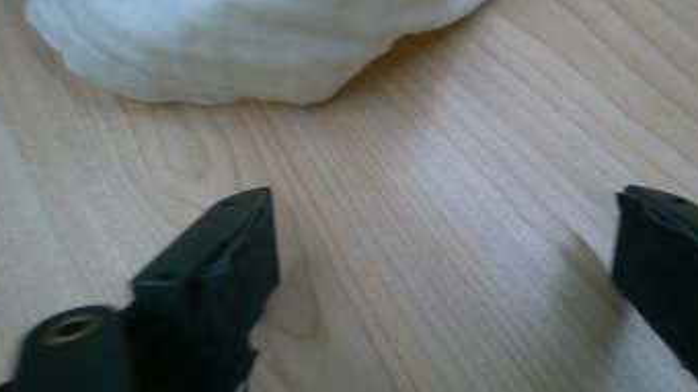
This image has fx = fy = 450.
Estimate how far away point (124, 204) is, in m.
0.11
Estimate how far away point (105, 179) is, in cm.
11.1
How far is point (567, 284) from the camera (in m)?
0.10
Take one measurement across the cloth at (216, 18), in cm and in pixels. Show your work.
Actual span ≈ 11.4 cm
Opposite edges: (27, 18), (456, 18)
Span in the image = 456 − 27 = 429 px
